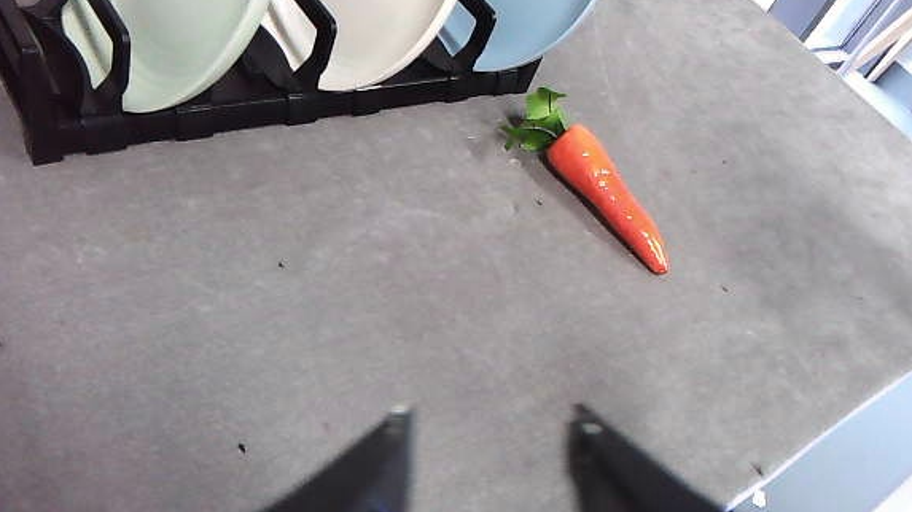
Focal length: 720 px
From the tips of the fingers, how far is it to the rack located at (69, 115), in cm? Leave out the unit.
39.8
